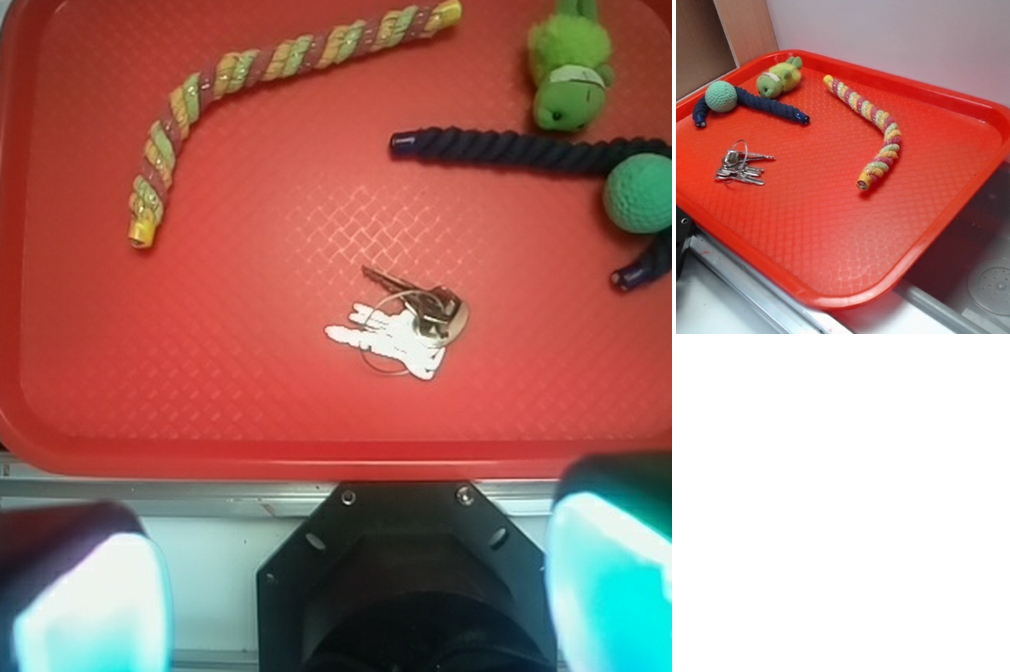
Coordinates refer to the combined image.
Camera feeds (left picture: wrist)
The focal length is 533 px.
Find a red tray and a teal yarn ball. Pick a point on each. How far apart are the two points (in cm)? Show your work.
Red tray: at (21, 354), depth ≈ 28.3 cm
Teal yarn ball: at (645, 190), depth ≈ 26.1 cm
Gap in the image plane ≈ 34.0 cm
Depth gap = 28.3 - 26.1 = 2.2 cm
Straight-line distance = sqrt(gap in the image plane^2 + depth gap^2) = sqrt(34.0^2 + 2.2^2) = 34.1 cm
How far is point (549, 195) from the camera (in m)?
0.294
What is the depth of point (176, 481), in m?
0.285
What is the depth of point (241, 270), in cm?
28.8
